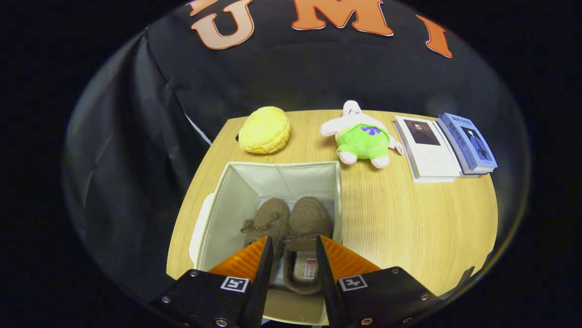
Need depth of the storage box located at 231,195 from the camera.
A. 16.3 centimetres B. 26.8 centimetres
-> B.
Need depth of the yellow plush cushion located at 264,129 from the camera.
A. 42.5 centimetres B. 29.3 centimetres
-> A.
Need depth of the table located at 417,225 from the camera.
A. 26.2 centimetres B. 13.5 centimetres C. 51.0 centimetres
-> A.
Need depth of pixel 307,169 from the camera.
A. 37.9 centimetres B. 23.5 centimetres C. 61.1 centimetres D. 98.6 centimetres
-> B.
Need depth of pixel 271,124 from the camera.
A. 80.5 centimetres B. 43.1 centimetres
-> B.
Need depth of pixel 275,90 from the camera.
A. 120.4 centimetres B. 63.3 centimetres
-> B.
